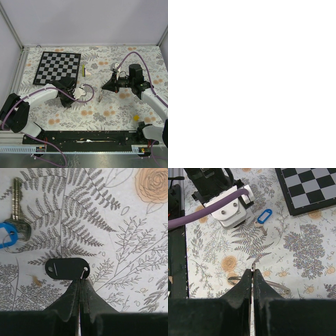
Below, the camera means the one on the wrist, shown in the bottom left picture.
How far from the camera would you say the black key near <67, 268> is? About 16.8 centimetres.
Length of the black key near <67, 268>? About 4.6 centimetres.
